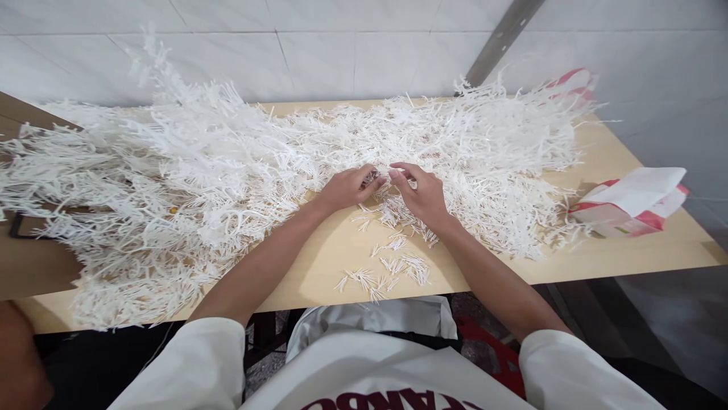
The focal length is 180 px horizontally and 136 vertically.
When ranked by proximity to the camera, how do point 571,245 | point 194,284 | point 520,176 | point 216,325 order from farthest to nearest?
1. point 520,176
2. point 571,245
3. point 194,284
4. point 216,325

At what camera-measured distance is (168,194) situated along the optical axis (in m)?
0.311

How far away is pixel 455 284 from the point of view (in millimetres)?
305

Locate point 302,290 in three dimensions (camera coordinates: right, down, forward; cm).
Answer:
(-8.8, 18.5, 29.6)

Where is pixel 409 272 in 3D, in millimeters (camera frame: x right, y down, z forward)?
(91, 152, 305)

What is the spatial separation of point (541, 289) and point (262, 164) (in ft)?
5.332

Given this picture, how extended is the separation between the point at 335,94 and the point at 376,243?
50.5 centimetres

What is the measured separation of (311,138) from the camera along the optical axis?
1.111ft

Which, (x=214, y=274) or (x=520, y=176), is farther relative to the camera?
(x=520, y=176)

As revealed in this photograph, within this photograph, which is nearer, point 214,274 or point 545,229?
point 214,274

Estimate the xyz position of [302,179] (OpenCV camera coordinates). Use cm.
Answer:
(-10.2, -6.5, 34.6)

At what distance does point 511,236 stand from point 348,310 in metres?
0.363

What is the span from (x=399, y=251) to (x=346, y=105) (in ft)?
1.569

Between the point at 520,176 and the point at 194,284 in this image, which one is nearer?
the point at 194,284

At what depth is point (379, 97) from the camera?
480 millimetres

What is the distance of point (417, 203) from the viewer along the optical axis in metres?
0.278

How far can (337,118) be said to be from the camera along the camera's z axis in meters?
0.433

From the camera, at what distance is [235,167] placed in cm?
23.6

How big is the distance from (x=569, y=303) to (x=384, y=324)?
145.5cm

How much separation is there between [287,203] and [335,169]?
12.4 cm

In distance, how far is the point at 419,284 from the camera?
300 mm

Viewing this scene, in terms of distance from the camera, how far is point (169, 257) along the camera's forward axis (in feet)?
1.037

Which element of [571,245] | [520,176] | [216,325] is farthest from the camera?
[520,176]
